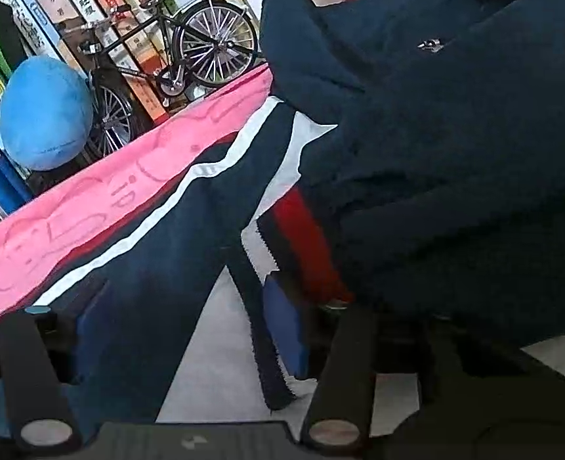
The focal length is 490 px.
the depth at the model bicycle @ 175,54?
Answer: Around 0.34 m.
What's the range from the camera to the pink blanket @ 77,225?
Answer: Around 0.28 m.
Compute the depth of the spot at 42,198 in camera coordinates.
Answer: Around 0.31 m.
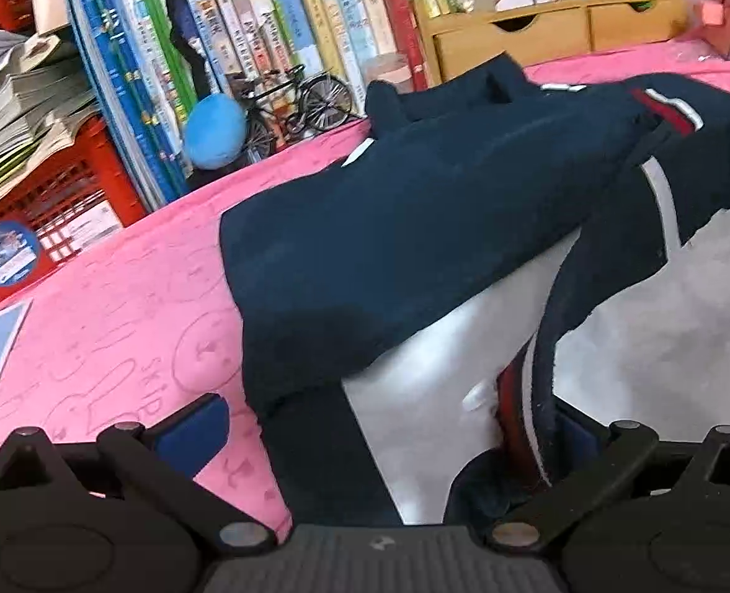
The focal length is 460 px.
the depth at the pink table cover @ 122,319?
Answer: Around 0.34 m.
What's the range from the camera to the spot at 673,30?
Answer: Around 0.52 m.
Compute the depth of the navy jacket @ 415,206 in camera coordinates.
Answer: Around 0.29 m.
